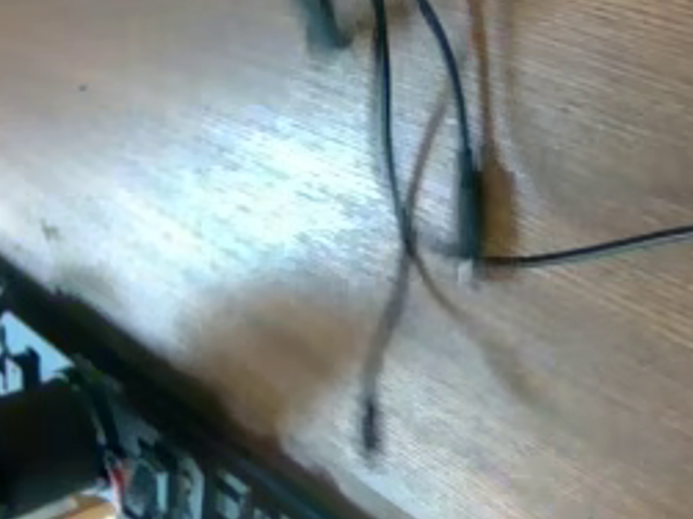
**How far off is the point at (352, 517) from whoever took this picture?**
Somewhere near 41 cm.

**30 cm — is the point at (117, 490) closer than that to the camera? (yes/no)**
no

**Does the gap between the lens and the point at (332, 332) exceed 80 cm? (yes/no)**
no

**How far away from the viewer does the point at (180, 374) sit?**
Approximately 48 cm.

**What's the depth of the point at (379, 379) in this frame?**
Approximately 37 cm.

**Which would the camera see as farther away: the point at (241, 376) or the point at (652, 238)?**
Farther: the point at (241, 376)

